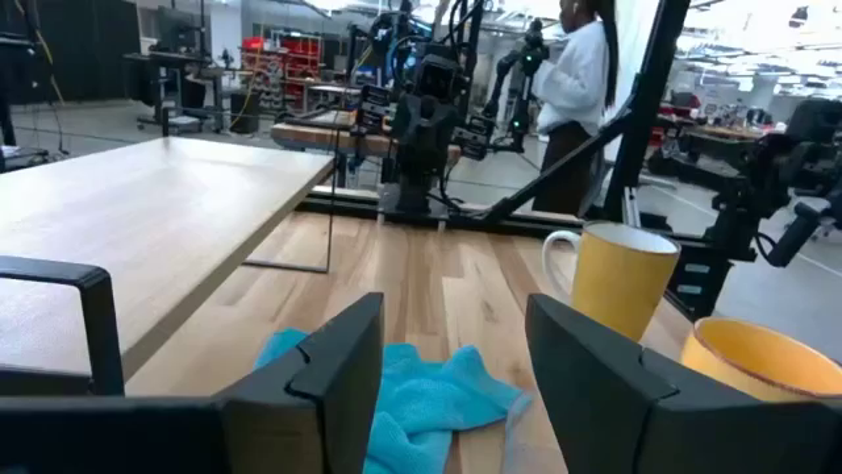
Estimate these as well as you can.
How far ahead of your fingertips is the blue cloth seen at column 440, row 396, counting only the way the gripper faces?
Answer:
About 16.1 cm.
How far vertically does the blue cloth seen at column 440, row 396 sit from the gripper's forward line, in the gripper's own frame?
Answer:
Down: 16.1 cm.
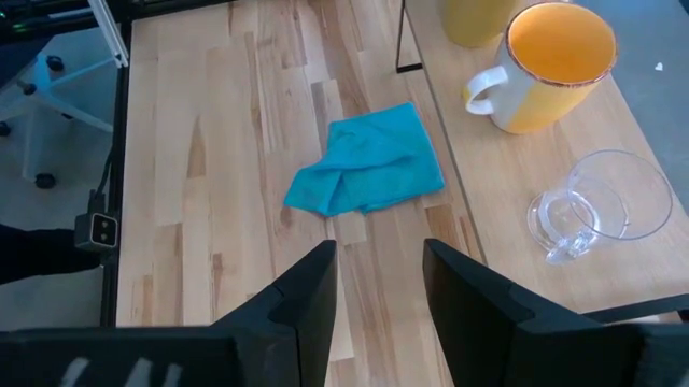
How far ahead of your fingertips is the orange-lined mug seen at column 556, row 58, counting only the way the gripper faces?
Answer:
About 24.1 cm.
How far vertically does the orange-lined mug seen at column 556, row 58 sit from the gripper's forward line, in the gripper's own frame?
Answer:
Up: 6.1 cm.
